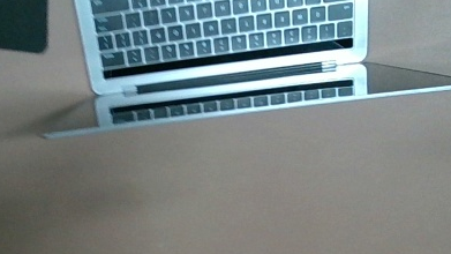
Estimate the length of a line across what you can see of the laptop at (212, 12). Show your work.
True size ≈ 30.4 cm
Opposite edges: (76, 12), (367, 12)
Size in pixels = 367 - 76 = 291 px
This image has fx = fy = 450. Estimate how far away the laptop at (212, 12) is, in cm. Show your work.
Depth = focal length × true size / size in pixels = 450 × 30.4 / 291 = 47.0 cm
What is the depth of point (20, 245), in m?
0.572
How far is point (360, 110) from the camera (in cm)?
51.0
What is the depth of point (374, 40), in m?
0.481
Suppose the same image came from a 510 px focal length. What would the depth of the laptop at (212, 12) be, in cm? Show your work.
Depth = focal length × true size / size in pixels = 510 × 30.4 / 291 = 53.3 cm
